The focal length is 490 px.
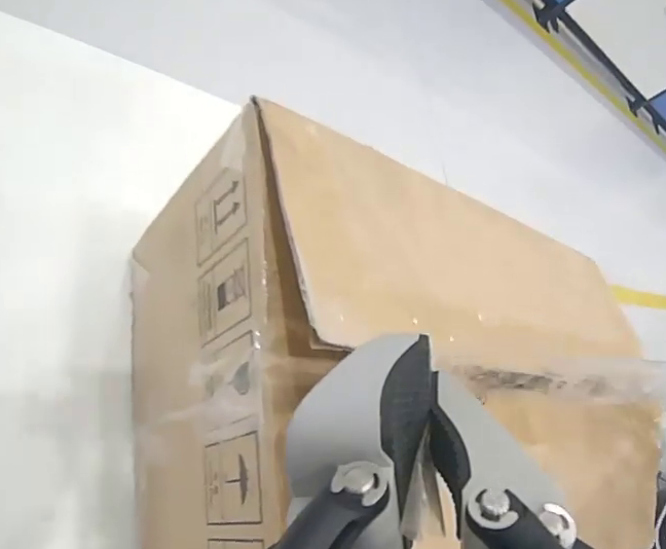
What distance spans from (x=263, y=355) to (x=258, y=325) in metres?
0.013

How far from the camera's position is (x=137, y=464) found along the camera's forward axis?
295 millimetres

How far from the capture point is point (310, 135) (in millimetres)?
232

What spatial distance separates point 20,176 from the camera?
325 mm

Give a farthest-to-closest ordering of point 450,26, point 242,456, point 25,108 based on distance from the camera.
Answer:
point 450,26
point 25,108
point 242,456

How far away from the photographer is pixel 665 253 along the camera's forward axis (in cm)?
305.3

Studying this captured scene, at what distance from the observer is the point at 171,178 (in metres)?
0.381

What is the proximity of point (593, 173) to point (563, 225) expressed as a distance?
0.710 m

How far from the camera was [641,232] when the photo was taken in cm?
287.4

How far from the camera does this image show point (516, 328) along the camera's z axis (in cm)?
25.4

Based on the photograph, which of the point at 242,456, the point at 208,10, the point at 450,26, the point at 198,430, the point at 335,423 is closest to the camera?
the point at 335,423

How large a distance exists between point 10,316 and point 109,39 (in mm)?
1002

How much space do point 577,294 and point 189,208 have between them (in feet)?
0.831

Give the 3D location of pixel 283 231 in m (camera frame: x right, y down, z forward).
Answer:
(-0.019, -0.016, 0.209)

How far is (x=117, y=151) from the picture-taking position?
0.367 m

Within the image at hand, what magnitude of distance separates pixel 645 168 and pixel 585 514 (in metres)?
3.858

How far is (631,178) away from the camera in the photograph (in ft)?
10.064

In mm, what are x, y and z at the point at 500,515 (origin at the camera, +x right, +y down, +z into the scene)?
(29, 43, 79)

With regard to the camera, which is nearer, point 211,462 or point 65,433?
point 211,462

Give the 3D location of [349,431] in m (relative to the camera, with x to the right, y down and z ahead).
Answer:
(0.003, 0.032, 0.099)

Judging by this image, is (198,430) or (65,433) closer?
(198,430)

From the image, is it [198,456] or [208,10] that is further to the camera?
[208,10]

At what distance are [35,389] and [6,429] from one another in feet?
0.080
